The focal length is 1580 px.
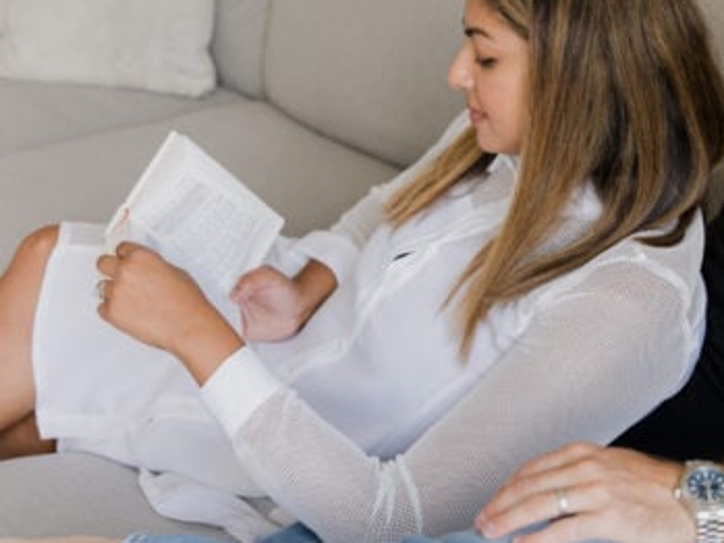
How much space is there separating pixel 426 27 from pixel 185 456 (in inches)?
38.3

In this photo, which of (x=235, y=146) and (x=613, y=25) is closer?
(x=613, y=25)

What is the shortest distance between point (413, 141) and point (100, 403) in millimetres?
840

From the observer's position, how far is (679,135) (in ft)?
5.13

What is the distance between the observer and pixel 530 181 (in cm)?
156

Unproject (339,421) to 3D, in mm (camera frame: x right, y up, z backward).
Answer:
(-24, -163, -1718)

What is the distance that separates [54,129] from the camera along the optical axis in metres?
2.74

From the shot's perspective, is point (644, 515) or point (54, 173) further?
point (54, 173)

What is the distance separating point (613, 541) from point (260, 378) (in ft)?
1.31

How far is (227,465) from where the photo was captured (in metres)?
1.75

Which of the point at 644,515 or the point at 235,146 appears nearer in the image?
the point at 644,515

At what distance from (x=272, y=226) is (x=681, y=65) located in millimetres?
556

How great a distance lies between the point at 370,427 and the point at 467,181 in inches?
12.0

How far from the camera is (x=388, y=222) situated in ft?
5.98

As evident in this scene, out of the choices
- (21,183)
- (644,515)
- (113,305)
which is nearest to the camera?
(644,515)

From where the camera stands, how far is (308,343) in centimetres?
183

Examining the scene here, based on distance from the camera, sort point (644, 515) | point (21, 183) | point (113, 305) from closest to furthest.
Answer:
point (644, 515) → point (113, 305) → point (21, 183)

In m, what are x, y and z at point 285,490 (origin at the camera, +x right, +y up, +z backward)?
(-0.07, -0.21, -1.51)

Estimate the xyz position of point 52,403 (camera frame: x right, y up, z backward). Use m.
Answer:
(-0.36, -0.15, -1.88)

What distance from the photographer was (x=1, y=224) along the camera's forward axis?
239 centimetres

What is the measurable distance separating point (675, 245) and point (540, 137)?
0.17m

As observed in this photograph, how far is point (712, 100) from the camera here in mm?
1570

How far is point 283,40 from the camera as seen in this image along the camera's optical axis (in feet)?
9.25
